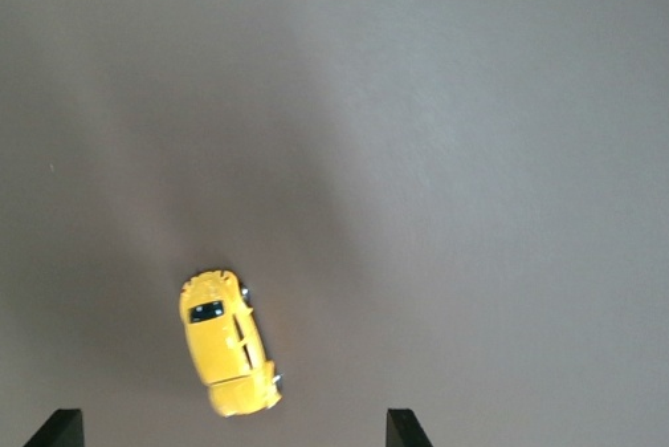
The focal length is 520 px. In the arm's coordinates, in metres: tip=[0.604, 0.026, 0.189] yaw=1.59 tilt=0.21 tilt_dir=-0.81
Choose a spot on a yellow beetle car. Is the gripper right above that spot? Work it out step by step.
Yellow beetle car: pixel (233, 365)
Where the gripper would land: (298, 250)
Error right in the picture ≈ -0.038 m
Error up in the picture ≈ -0.069 m
Picture right, in the arm's axes = (cos(yaw), sin(yaw)) = (cos(1.59), sin(1.59)) = (-0.019, 1.000)
Picture up, in the arm's axes = (-sin(yaw), cos(yaw)) = (-1.000, -0.019)
Move = error right × picture right + error up × picture up = -0.038 × (-0.019, 1.000) + (-0.069) × (-1.000, -0.019) = (0.070, -0.037) m
New position = tip + move = (0.604, 0.026) + (0.070, -0.037) = (0.674, -0.011) m
Length of the move = √(0.070² + (-0.037)²) = 0.079 m
Lined up (within 0.02 m)? 0.079 ≥ 0.02, so no
